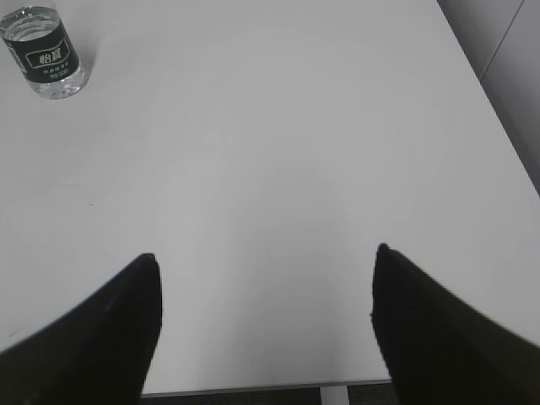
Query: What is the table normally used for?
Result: Putting things on or working at.
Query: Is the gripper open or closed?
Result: It's open.
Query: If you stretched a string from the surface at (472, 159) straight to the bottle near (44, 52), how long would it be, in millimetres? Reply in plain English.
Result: Looks like 452 mm.
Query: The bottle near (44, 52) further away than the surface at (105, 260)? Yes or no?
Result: Yes
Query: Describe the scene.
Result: A mostly bare, pale grey-white tabletop fills the view, with a clear bottle with a dark green label partly visible at the top left. Two dark gripper fingers reach in from the bottom edge, spread apart with nothing between them. A darker grey area lies beyond the table's right edge.
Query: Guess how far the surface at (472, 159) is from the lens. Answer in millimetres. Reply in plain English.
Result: Its depth is about 430 mm.
